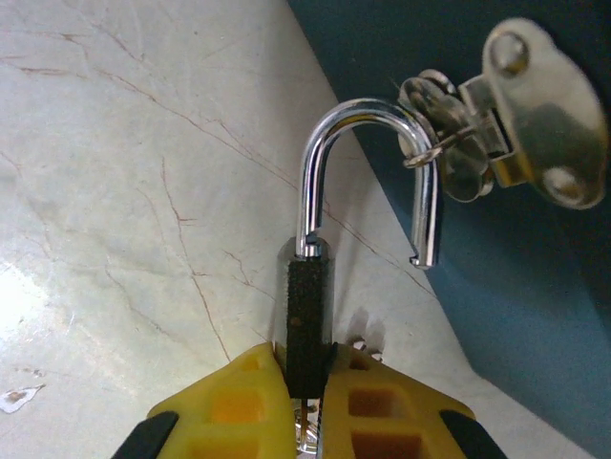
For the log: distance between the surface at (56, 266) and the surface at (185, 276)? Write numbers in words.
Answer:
Thirty-one millimetres.
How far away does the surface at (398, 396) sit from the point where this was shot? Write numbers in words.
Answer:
Sixty-eight millimetres.
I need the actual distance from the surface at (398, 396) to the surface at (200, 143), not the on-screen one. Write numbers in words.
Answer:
Seventy-three millimetres.
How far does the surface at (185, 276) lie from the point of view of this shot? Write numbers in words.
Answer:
Ninety-eight millimetres.
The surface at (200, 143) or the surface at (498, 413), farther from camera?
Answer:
The surface at (498, 413).
